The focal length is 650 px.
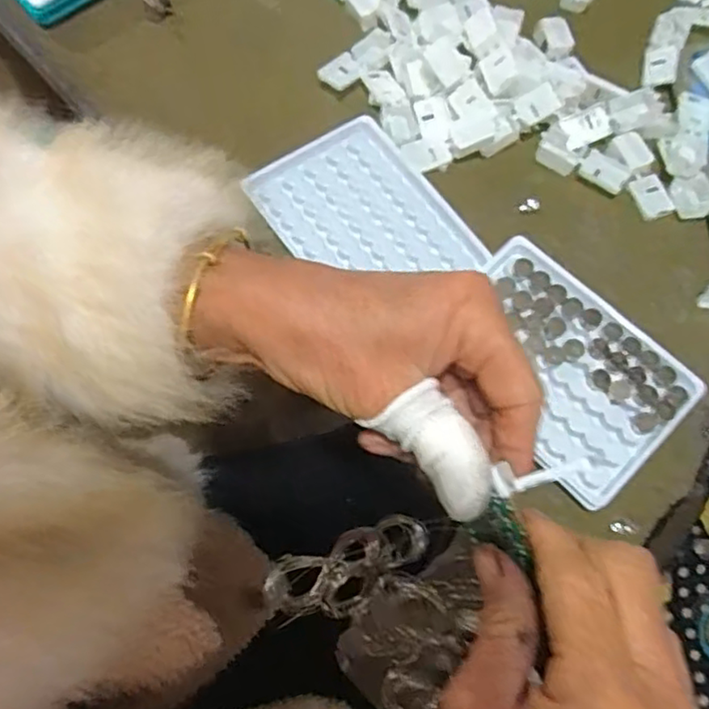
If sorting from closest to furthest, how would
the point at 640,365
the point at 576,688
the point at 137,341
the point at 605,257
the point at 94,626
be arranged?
1. the point at 576,688
2. the point at 94,626
3. the point at 137,341
4. the point at 640,365
5. the point at 605,257

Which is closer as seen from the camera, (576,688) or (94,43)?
(576,688)

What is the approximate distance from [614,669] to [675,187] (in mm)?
333

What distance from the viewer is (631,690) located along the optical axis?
16.7 centimetres

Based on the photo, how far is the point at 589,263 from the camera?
405 mm

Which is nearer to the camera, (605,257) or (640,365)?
(640,365)

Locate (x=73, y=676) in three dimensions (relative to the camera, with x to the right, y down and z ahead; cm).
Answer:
(-9.0, 10.3, 19.0)

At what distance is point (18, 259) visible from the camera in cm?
23.6

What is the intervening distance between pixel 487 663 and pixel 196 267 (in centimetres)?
17.3

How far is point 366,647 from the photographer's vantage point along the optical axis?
9.48 inches

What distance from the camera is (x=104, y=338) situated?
24.4 centimetres

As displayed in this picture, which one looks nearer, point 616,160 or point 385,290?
point 385,290

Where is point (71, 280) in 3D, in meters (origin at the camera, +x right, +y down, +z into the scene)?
(-0.103, -0.026, 0.236)

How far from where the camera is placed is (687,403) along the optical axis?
345 mm

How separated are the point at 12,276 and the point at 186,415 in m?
0.088

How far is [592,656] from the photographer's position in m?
0.175

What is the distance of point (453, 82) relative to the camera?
413mm

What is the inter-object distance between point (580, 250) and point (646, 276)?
1.62 inches

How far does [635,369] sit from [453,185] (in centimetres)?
15.5

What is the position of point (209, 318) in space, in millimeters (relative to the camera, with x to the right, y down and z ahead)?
(-55, -12, 243)

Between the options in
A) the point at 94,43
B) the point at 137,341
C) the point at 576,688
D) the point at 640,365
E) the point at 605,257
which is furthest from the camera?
the point at 94,43

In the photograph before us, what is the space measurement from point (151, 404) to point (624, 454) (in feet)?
0.774

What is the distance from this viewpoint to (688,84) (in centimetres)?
44.5
